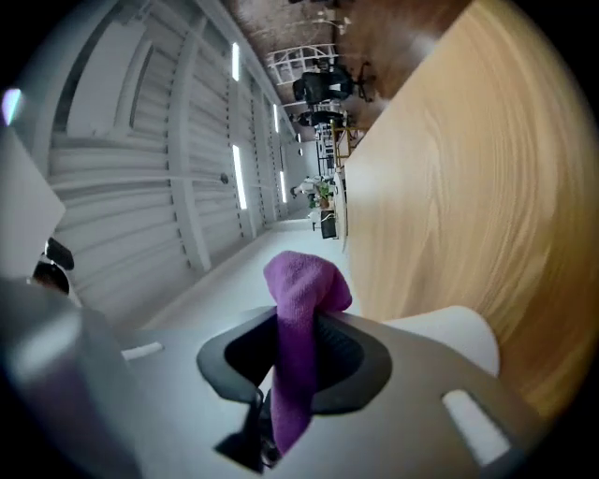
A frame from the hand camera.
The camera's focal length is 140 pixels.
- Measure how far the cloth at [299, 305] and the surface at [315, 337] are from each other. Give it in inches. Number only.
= 0.9
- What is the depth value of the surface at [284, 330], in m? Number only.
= 0.070
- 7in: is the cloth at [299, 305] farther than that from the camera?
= No
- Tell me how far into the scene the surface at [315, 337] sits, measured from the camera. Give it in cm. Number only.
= 7.2
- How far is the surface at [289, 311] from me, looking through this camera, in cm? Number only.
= 7.3
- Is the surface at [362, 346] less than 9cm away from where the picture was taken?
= Yes
